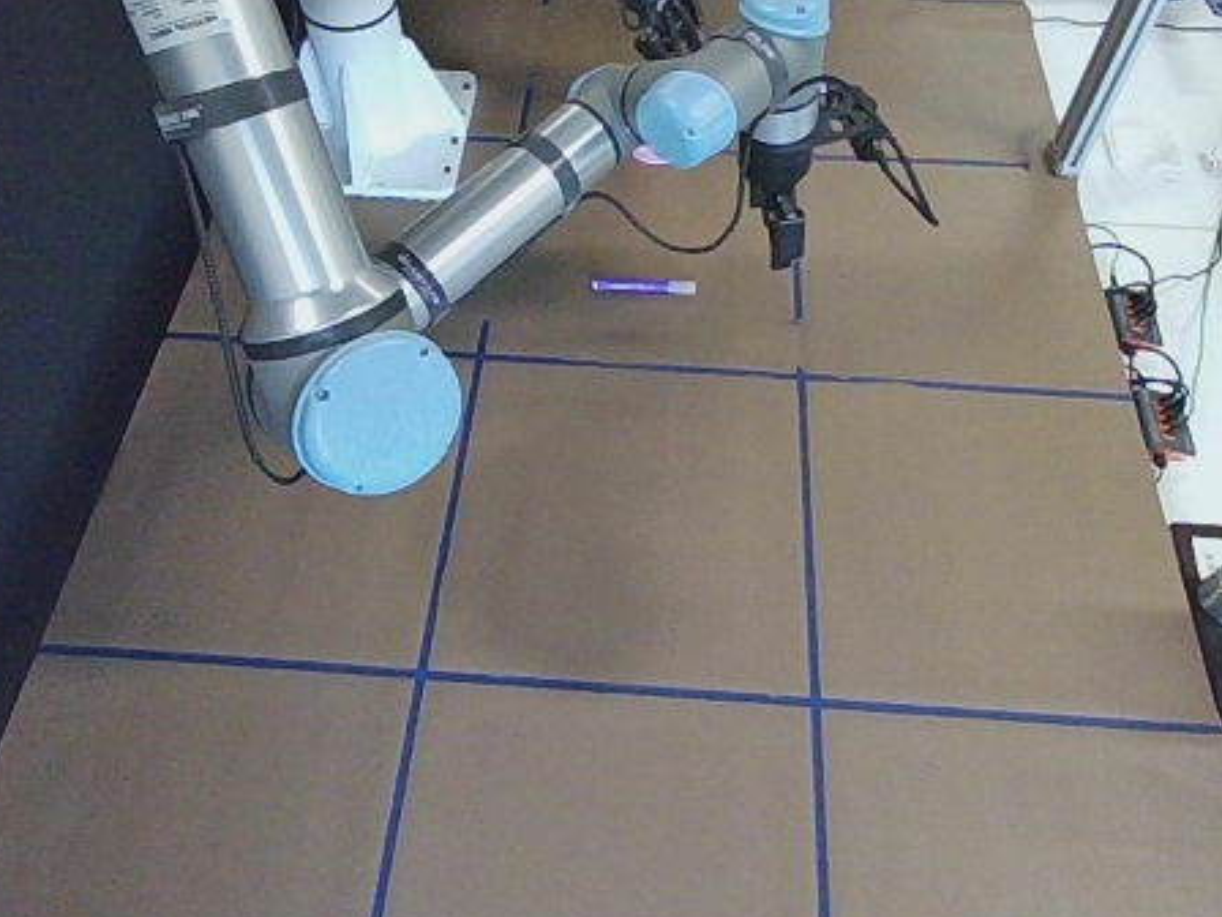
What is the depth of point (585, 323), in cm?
128.6
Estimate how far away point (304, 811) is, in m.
0.949
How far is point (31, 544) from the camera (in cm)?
119.1
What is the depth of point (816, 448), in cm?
118.0
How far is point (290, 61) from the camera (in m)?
0.631
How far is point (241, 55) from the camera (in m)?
0.607
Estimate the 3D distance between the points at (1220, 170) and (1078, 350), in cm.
58.5
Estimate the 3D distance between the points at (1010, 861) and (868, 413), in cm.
49.8
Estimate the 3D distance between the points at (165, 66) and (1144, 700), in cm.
102.8
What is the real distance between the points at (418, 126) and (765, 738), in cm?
96.3
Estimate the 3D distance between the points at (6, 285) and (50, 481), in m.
0.271
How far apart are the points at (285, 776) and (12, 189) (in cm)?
67.5
